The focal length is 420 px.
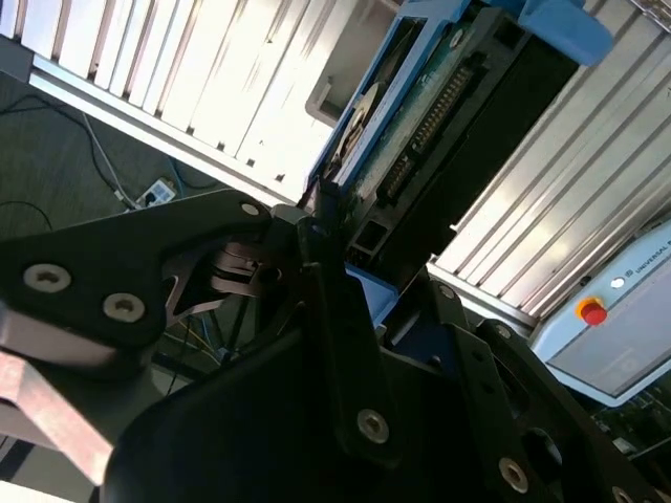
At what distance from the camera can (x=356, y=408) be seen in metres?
0.069

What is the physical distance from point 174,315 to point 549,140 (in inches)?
20.24

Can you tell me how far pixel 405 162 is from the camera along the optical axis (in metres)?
0.118

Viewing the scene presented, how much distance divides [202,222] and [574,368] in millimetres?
688

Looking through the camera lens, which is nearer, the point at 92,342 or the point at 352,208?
the point at 92,342

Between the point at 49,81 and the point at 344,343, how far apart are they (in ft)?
1.802

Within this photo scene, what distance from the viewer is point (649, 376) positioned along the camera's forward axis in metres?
0.636

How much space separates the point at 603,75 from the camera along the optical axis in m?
0.456

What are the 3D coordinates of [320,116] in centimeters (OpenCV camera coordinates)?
(-1.6, -15.1, 47.6)

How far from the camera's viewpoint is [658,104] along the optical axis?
0.469m

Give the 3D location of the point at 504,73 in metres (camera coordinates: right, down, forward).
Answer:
(0.043, -0.044, 0.104)

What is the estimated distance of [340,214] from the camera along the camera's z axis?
0.142 meters

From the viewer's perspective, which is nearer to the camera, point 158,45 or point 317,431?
point 317,431

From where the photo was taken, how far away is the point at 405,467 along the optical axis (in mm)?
70

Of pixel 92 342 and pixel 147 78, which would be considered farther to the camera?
pixel 147 78

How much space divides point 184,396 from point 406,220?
3.17 inches

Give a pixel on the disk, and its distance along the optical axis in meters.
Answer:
(419, 115), 0.115 meters

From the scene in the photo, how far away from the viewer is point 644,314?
0.574 m
